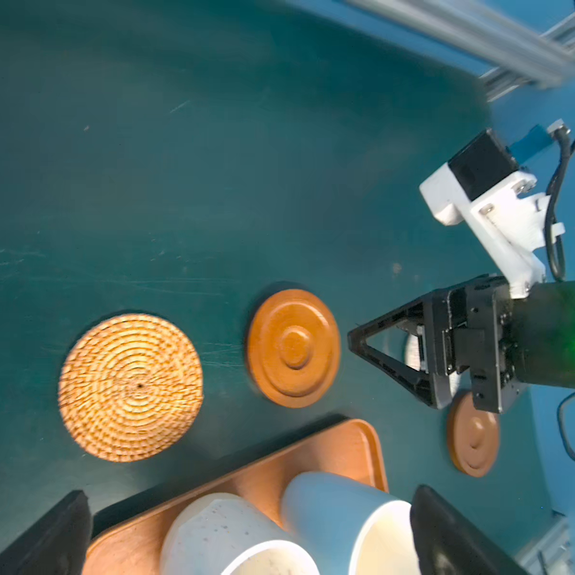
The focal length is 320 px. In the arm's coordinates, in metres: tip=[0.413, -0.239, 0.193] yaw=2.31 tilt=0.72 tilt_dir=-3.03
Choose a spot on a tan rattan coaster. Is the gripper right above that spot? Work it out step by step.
Tan rattan coaster: pixel (132, 378)
Going straight down, the gripper lands at: (141, 407)
Gap right in the picture ≈ -0.007 m
Gap up in the picture ≈ 0.022 m
Picture right, in the arm's axes = (cos(yaw), sin(yaw)) = (cos(2.31), sin(2.31)) = (-0.674, 0.739)
Picture up, in the arm's axes = (-sin(yaw), cos(yaw)) = (-0.739, -0.674)
Move = gap right × picture right + gap up × picture up = -0.007 × (-0.674, 0.739) + 0.022 × (-0.739, -0.674) = (-0.012, -0.020) m
New position = tip + move = (0.413, -0.239) + (-0.012, -0.020) = (0.401, -0.259) m
Distance to move = √((-0.012)² + (-0.020)²) = 0.023 m
Lined up (within 0.02 m)? 0.023 ≥ 0.02, so no
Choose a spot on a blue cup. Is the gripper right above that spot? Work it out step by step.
Blue cup: pixel (349, 522)
Going straight down, the gripper lands at: (141, 407)
Gap right in the picture ≈ 0.129 m
Gap up in the picture ≈ -0.072 m
Picture right, in the arm's axes = (cos(yaw), sin(yaw)) = (cos(2.31), sin(2.31)) = (-0.674, 0.739)
Picture up, in the arm's axes = (-sin(yaw), cos(yaw)) = (-0.739, -0.674)
Move = gap right × picture right + gap up × picture up = 0.129 × (-0.674, 0.739) + (-0.072) × (-0.739, -0.674) = (-0.034, 0.144) m
New position = tip + move = (0.413, -0.239) + (-0.034, 0.144) = (0.379, -0.095) m
Distance to move = √((-0.034)² + 0.144²) = 0.148 m
Lined up (within 0.02 m)? 0.148 ≥ 0.02, so no
